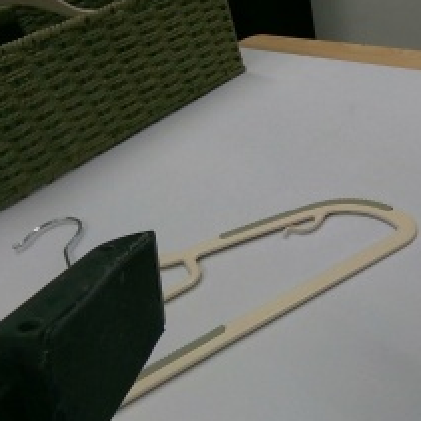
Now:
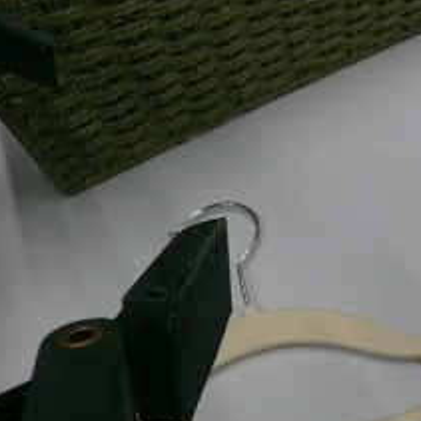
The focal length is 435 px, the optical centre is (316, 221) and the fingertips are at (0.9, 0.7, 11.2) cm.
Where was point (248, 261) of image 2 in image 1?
[73, 247]
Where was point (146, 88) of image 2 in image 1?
out of view
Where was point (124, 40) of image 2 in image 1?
out of view
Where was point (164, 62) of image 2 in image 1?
out of view
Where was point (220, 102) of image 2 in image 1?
[51, 160]
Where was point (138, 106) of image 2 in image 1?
out of view
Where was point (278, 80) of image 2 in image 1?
[97, 139]
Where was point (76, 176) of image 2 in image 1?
out of view
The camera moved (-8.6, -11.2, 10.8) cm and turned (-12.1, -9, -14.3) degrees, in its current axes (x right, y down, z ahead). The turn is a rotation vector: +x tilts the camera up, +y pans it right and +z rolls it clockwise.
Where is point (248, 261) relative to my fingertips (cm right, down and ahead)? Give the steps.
Same point in image 1: (73, 247)
Lens distortion: small
Without the rotation = (73, 247) rotated by (12.1, 9, 14.3) degrees = (163, 107)
Disparity in y = 107 - 261 = -154 px
Pixels from centre = 107 - 221 = -114 px
Depth = (focal length · move down - pixels from centre · move ahead) / disparity = (435 · (-11.2) - (-114) · 10.8) / (-154) = (-4872 - (-1231.2)) / (-154) = -3640.8 / (-154) = 23.6 cm
Right of the camera = (x - centre x) · depth / focal length = (248 - 316) · 23.6 / 435 = -3.7 cm
Down from the camera = (y - centre y) · depth / focal length = (261 - 221) · 23.6 / 435 = 2.2 cm
Offset = (right, down, depth) - fingertips = (-3.7, 2.2, 23.6) - (0.9, 0.7, 11.2) = (-4.6, 1.5, 12.4) cm
Between the fingers? no
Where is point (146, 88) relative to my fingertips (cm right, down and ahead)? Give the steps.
Same point in image 1: out of view, so can't triangulate
Depth by eye ≈ 26.8 cm
Right of the camera = (x - centre x) · depth / focal length = (146 - 316) · 26.8 / 435 = -10.5 cm
Down from the camera = (y - centre y) · depth / focal length = (88 - 221) · 26.8 / 435 = -8.2 cm
Offset = (right, down, depth) - fingertips = (-10.5, -8.2, 26.8) - (0.9, 0.7, 11.2) = (-11.4, -8.9, 15.6) cm
Between the fingers? no
